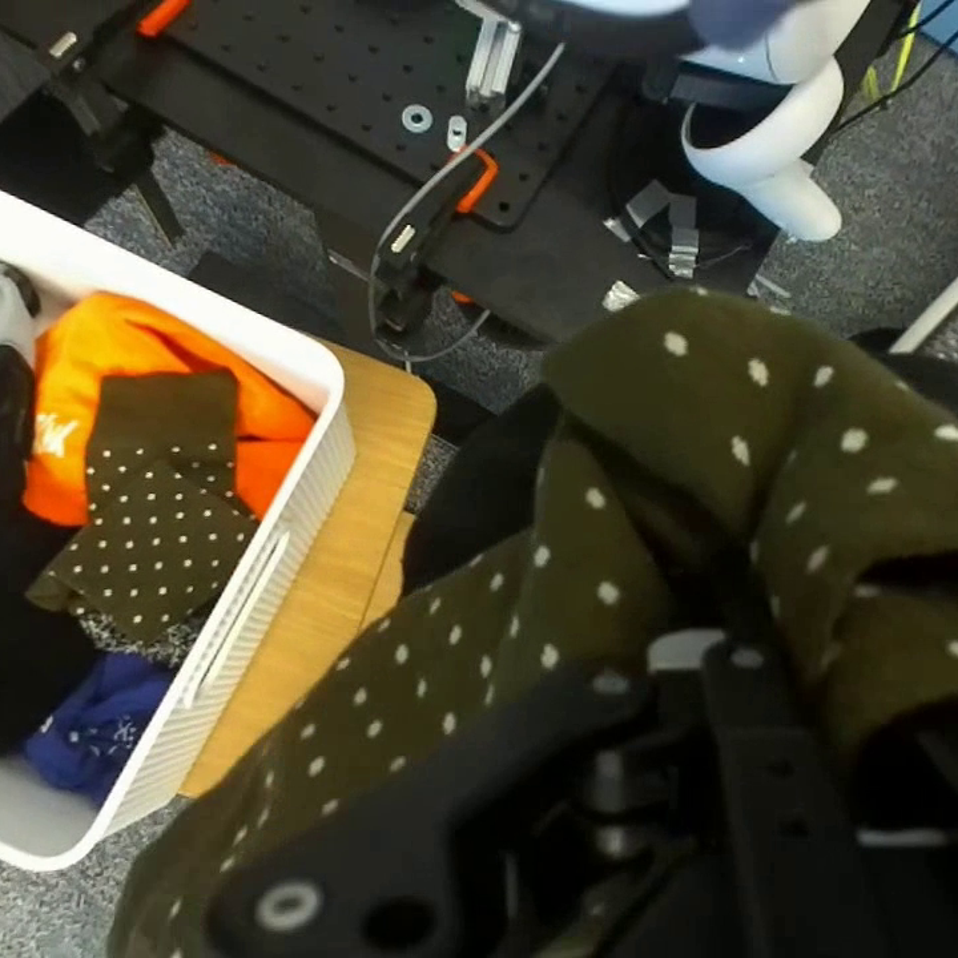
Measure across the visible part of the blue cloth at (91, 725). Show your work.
True span ≈ 8.7 cm
Opposite edges: (56, 786), (132, 655)
Span in the image = √((132 − 56)² + (786 − 655)²) = 151 px
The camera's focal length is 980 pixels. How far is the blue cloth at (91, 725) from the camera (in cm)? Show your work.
Depth = focal length × true span ÷ span in the image = 980 × 8.7 ÷ 151 = 56.5 cm
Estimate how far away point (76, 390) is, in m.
0.61
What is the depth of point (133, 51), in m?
0.63
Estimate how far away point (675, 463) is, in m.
0.15
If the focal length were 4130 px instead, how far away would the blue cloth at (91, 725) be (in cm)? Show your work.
Depth = focal length × true span ÷ span in the image = 4130 × 8.7 ÷ 151 = 238.0 cm
